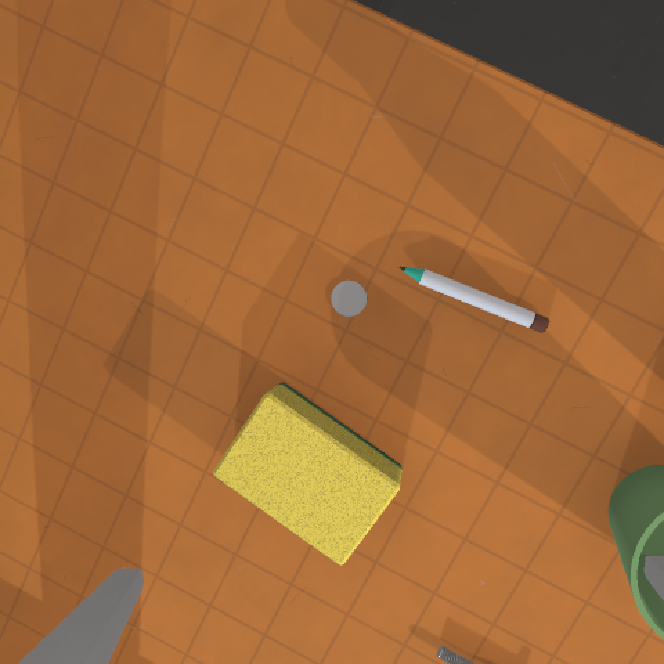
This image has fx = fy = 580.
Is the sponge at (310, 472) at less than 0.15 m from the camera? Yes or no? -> no
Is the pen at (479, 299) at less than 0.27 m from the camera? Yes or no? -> no
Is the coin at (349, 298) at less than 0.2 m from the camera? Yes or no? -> no
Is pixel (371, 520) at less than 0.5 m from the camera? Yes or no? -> yes
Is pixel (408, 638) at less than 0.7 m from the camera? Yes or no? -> yes
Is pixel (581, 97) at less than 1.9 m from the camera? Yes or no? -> yes
